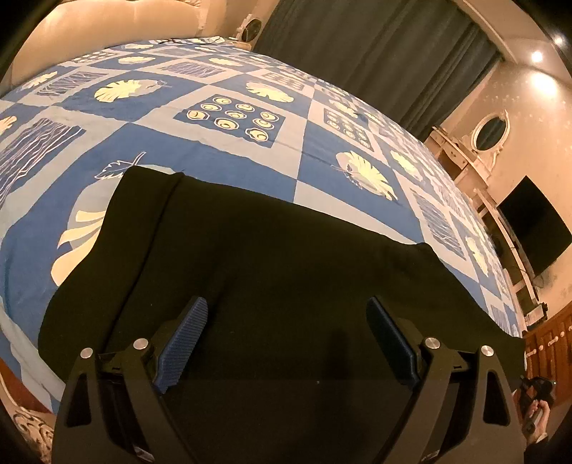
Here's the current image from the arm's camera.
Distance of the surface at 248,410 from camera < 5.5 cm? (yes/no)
No.
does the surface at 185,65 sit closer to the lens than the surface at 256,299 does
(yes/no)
No.
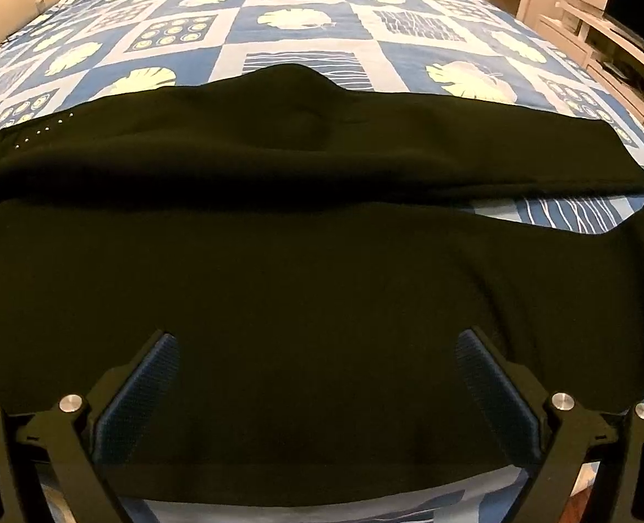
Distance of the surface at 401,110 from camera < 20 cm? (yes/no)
No.
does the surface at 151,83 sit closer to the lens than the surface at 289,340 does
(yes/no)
No.
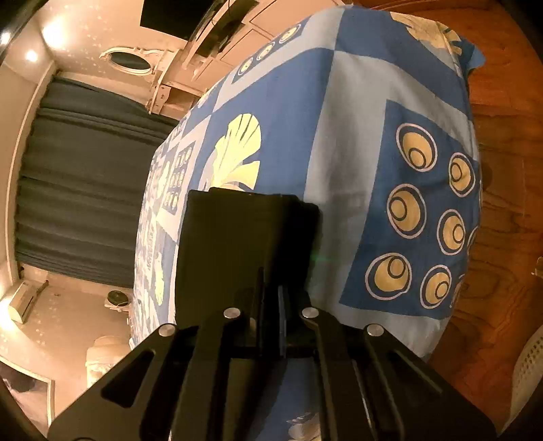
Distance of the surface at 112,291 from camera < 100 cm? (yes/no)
No.
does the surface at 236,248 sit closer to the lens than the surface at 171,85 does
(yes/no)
Yes.
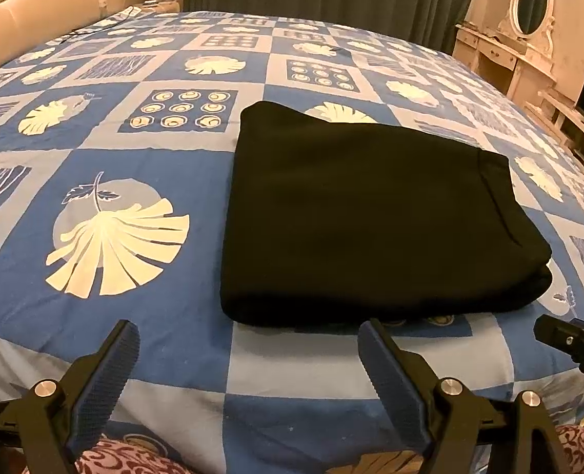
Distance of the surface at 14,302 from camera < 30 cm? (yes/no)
Yes.
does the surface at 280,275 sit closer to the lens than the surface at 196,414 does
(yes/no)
No.
